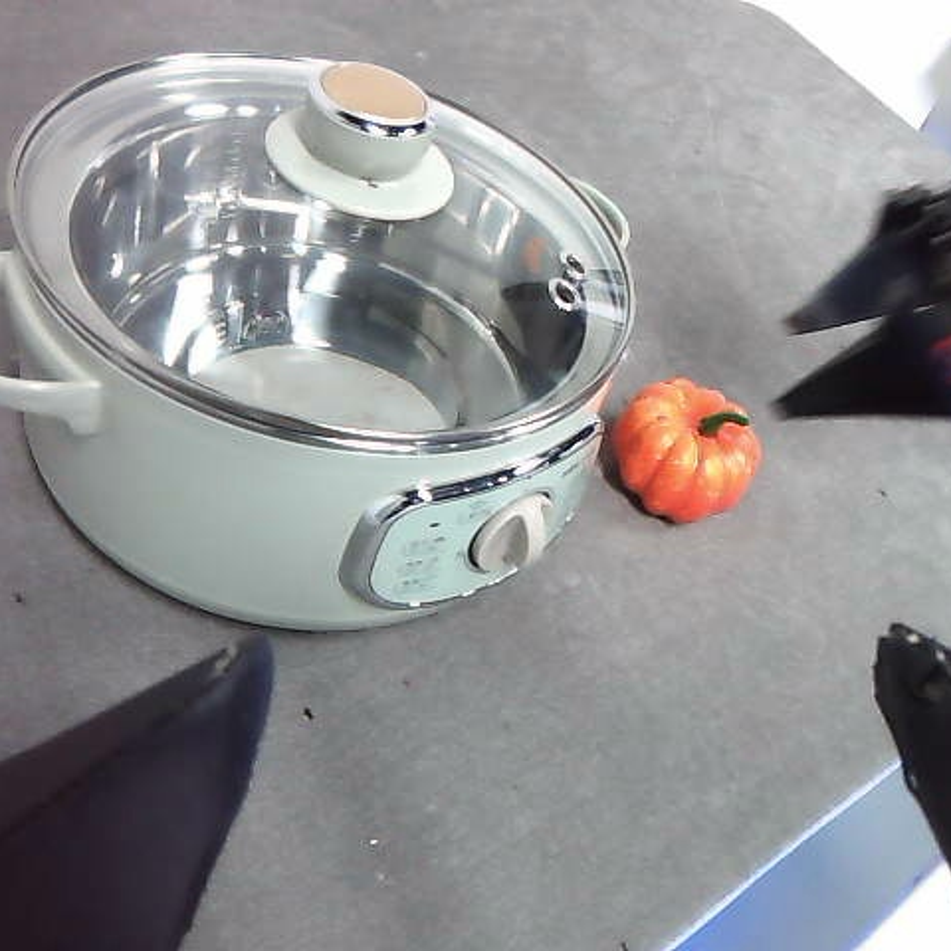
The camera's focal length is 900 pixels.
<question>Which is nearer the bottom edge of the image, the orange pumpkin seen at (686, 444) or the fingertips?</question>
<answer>the fingertips</answer>
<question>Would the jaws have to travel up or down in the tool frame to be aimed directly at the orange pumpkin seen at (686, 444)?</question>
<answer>down</answer>
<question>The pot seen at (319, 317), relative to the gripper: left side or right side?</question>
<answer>left</answer>
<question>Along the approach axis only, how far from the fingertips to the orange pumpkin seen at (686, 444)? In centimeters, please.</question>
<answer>34.8 cm</answer>
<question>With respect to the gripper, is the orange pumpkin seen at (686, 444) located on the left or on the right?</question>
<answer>right</answer>
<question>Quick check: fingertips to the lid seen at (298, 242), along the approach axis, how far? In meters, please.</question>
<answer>0.341 m</answer>
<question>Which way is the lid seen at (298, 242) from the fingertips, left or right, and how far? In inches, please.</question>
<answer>left: 5.4 in</answer>
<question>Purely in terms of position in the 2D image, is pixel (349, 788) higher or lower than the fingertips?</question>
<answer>lower</answer>
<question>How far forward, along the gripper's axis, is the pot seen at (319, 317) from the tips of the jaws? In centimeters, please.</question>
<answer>36.3 cm</answer>
